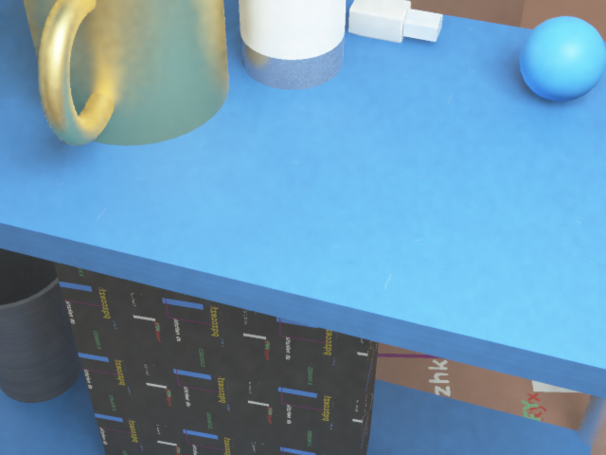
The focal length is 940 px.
Depth-wise, of the cup at (34,331) and the ball at (562,59), the nearer is the ball.
Checking the plug at (392,21) against the mug at (129,67), the farther from the camera turns out to be the plug.
Seen from the camera, of the surface at (187,164) and the surface at (530,10) the further one is the surface at (530,10).
The surface at (111,9) has a depth from the camera of 32cm.
From the camera's viewpoint, the closer of the surface at (602,194) and the surface at (5,441) is the surface at (602,194).
From where the picture was taken, the surface at (211,154) is about 36cm away.
The camera sees the surface at (178,179) at a depth of 35cm.
